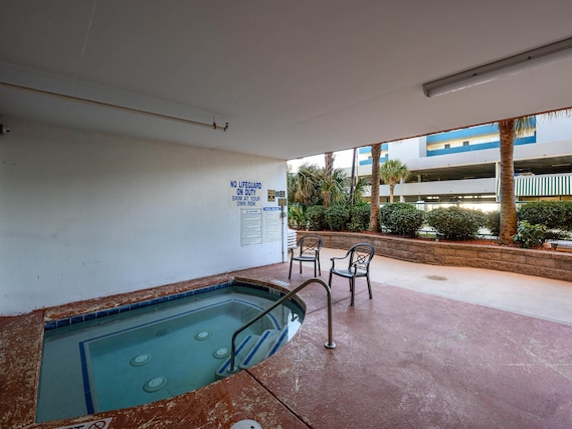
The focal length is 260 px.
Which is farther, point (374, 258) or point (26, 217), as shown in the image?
point (374, 258)

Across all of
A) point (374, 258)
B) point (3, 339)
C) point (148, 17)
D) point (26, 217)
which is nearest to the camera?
point (148, 17)

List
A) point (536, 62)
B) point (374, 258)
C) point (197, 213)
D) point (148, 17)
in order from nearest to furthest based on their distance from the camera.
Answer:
point (148, 17), point (536, 62), point (197, 213), point (374, 258)

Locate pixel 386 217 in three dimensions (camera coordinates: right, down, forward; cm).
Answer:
(295, 8, 762)

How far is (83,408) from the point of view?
229 centimetres

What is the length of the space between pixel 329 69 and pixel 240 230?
4.02 metres

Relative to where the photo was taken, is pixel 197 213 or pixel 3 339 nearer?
pixel 3 339

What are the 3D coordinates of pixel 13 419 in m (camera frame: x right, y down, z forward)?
(-1.79, 1.35, 1.78)

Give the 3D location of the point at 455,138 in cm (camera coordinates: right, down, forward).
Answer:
(1265, -569, 1926)

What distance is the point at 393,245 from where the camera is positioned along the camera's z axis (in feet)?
22.5

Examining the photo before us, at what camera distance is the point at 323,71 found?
2395 millimetres

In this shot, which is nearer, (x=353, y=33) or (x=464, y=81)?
(x=353, y=33)

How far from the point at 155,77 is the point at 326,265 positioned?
4918 mm

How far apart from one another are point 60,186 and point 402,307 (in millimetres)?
5091

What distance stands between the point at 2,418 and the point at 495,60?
14.9 feet

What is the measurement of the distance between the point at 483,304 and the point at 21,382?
5069mm

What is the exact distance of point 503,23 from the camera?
174 cm

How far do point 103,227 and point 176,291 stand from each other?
151 centimetres

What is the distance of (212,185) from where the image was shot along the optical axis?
5.36 m

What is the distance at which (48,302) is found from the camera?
377 cm

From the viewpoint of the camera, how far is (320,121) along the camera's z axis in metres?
3.69

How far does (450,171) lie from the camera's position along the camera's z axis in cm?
1697

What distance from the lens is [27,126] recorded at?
143 inches
